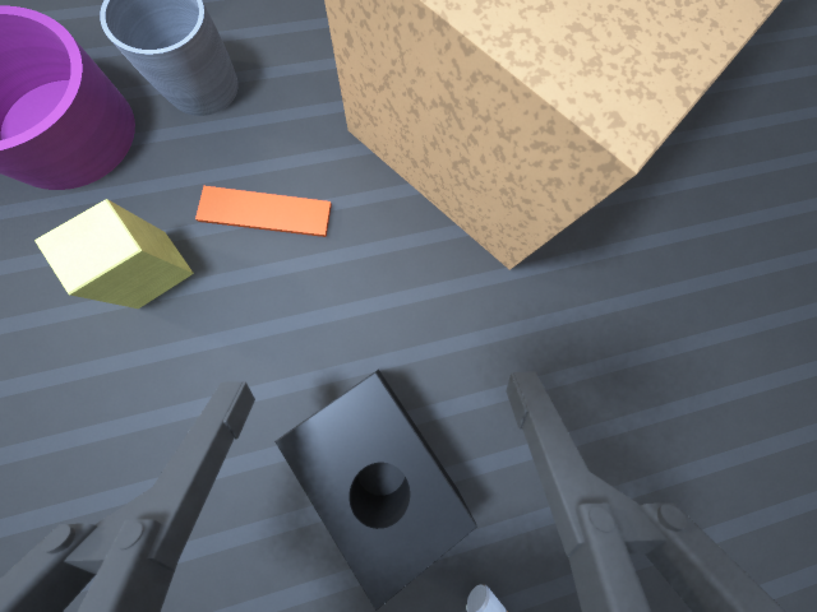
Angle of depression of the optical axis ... 79°
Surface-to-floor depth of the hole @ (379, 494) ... 1in
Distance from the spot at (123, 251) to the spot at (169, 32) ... 5in
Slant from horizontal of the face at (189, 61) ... 89°
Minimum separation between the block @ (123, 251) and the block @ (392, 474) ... 4in
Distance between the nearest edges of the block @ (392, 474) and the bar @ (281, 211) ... 3in
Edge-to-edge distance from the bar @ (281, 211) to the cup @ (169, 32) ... 2in
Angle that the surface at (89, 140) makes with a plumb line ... 6°
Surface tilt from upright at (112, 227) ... 90°
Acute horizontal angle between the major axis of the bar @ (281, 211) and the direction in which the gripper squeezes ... 8°
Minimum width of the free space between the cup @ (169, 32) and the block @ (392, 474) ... 7in
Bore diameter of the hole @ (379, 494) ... 1in
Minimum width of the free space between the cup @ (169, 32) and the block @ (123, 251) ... 3in
